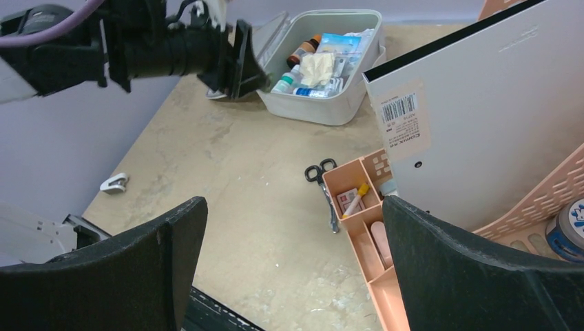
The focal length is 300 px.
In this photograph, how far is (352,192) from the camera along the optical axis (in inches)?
20.23

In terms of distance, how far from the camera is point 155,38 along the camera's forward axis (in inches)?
12.48

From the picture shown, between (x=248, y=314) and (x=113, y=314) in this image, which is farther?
(x=248, y=314)

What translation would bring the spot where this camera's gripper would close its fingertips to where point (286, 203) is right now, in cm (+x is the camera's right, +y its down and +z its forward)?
(-1.9, 4.8, 41.8)

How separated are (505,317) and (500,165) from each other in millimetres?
309

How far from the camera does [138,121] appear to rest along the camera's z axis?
0.874m

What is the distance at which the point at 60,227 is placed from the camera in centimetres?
48.4

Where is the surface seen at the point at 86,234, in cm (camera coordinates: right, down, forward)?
(-37.6, 11.3, 52.7)

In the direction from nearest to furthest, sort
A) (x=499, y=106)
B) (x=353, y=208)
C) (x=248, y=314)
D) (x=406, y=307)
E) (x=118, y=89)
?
(x=406, y=307) < (x=499, y=106) < (x=353, y=208) < (x=248, y=314) < (x=118, y=89)

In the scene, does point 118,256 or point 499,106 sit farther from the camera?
point 499,106

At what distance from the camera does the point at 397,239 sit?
0.426ft

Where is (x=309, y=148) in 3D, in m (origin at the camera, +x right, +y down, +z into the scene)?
(0.024, -0.045, 0.612)

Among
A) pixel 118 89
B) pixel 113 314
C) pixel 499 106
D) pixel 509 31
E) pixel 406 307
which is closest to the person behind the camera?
pixel 113 314

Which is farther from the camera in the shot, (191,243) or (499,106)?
(499,106)

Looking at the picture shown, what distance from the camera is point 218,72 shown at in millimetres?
384

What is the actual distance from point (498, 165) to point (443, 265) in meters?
0.289

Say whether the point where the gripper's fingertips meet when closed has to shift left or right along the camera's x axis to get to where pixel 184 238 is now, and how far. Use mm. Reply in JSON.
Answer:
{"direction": "left", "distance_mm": 44}

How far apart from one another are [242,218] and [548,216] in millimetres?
481

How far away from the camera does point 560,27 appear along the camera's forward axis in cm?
23.0

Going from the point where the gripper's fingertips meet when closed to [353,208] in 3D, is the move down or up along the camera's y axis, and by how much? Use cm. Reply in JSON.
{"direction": "down", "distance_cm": 4.2}

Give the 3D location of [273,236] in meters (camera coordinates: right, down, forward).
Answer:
(-0.045, 0.119, 0.544)

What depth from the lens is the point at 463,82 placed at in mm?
247

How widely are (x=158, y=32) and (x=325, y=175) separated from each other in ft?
0.951

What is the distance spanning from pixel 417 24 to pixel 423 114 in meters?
0.559

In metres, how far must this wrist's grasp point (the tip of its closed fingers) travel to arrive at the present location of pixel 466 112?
0.204

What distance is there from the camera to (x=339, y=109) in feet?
1.883

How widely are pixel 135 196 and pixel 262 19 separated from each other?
0.631m
